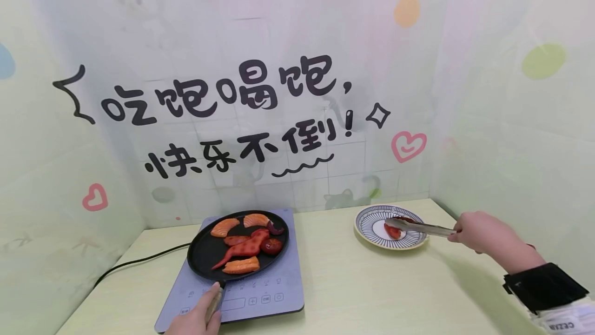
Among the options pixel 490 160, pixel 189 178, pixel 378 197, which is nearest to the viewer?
pixel 490 160

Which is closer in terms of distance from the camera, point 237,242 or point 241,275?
point 241,275

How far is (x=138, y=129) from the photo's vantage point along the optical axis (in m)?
0.612

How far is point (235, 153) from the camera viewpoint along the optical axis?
64.7cm

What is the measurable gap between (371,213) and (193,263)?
51.9cm

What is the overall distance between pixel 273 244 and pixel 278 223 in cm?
10.1

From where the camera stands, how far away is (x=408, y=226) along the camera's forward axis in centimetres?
58.9

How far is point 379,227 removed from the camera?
66.3cm

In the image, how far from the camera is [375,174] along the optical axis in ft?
2.412

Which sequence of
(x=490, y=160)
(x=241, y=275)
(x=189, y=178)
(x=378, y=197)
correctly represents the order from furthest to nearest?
1. (x=378, y=197)
2. (x=189, y=178)
3. (x=490, y=160)
4. (x=241, y=275)

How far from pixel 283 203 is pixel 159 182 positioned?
392mm

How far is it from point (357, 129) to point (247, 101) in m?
0.323

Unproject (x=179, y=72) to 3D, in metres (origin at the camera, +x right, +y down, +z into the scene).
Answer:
(-0.308, -0.251, 0.542)

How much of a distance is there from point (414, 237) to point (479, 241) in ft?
0.746

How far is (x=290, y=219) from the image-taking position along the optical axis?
2.200ft

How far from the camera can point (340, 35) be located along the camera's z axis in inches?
21.26

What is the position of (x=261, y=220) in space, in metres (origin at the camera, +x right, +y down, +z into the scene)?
(-0.128, 0.174, 0.643)

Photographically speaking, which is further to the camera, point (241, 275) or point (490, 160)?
point (490, 160)

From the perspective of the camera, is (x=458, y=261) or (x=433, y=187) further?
(x=433, y=187)

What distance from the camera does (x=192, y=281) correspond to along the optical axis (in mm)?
487

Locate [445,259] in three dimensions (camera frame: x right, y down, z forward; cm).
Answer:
(34.4, 25.5, 54.6)

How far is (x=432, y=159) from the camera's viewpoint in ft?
2.361

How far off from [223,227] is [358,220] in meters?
0.401
